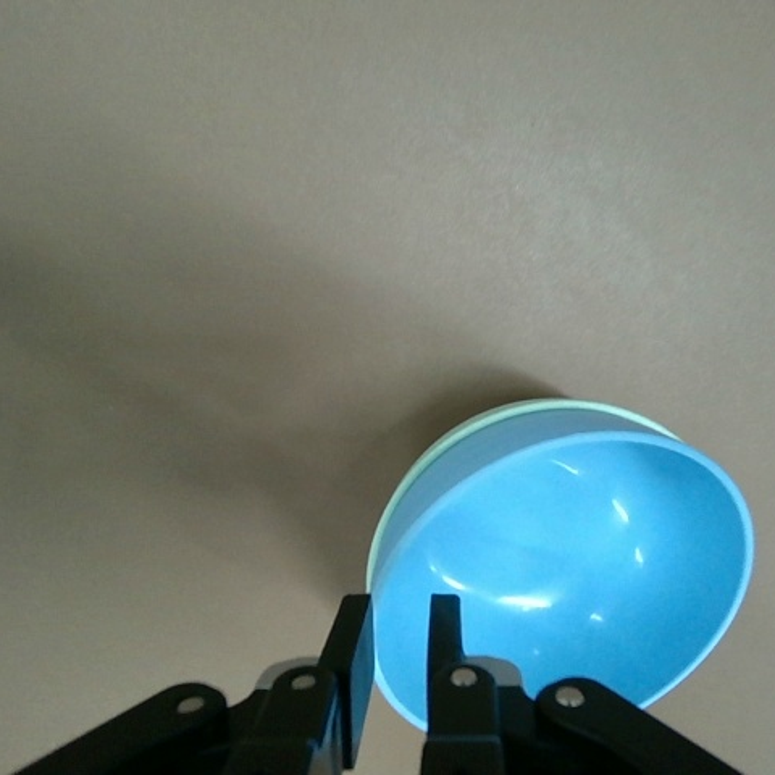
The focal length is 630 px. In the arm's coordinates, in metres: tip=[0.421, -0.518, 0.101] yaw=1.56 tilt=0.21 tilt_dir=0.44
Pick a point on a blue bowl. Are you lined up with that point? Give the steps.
Blue bowl: at (583, 565)
Spot straight below the gripper: (393, 472)
Offset right in the picture ≈ 0.077 m
Offset up in the picture ≈ -0.036 m
Picture right, in the arm's axes = (cos(yaw), sin(yaw)) = (cos(1.56), sin(1.56)) = (0.011, 1.000)
Picture up, in the arm's axes = (-sin(yaw), cos(yaw)) = (-1.000, 0.011)
Move = offset right * picture right + offset up * picture up = 0.077 * (0.011, 1.000) + (-0.036) * (-1.000, 0.011) = (0.037, 0.077) m
Target = tip + move = (0.421, -0.518) + (0.037, 0.077) = (0.458, -0.441) m
Distance to move = sqrt(0.037^2 + 0.077^2) = 0.085 m
Lined up (within 0.02 m)? 0.085 >= 0.02, so no
